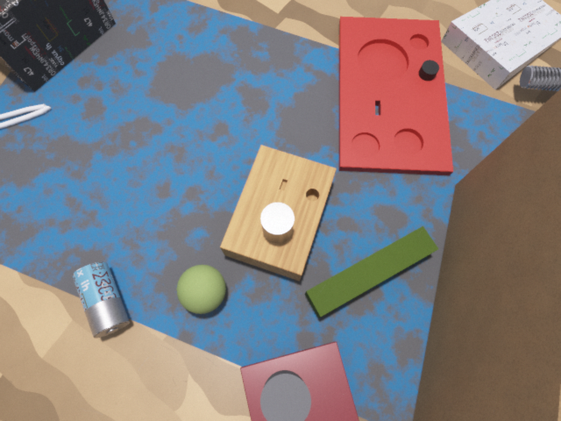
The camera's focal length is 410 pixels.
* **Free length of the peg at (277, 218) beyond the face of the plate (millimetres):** 26 mm
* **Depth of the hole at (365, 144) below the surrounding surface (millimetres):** 4 mm
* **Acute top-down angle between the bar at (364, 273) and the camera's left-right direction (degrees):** 29°
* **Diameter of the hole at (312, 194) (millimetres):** 11 mm
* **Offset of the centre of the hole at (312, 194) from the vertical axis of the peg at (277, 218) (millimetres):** 38 mm
